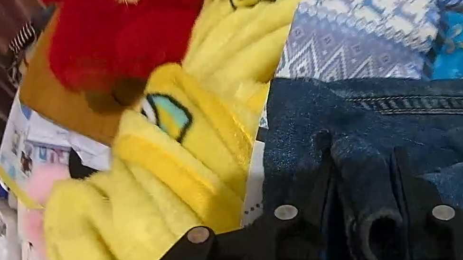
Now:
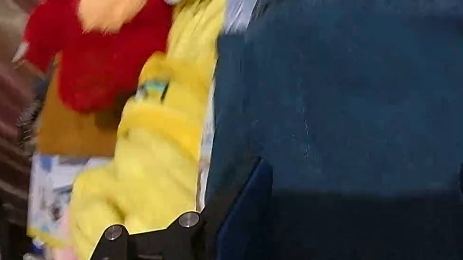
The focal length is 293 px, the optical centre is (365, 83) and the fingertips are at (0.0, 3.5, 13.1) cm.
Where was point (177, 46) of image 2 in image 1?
[201, 49]
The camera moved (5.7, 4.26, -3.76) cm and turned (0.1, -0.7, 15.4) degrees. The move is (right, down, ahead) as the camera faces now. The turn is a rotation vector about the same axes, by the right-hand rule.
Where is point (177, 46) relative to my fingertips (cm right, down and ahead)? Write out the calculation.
Match in image 1: (201, 49)
Lens distortion: too large to triangulate
Estimated depth ≈ 25.4 cm
Right of the camera ≈ -19.3 cm
Down from the camera ≈ -3.9 cm
From the fingertips = (right, down, depth) - fingertips = (-19.3, -3.9, 25.4) - (0.0, 3.5, 13.1) = (-19.3, -7.4, 12.3) cm
Would closing now pinch that exact spot? no
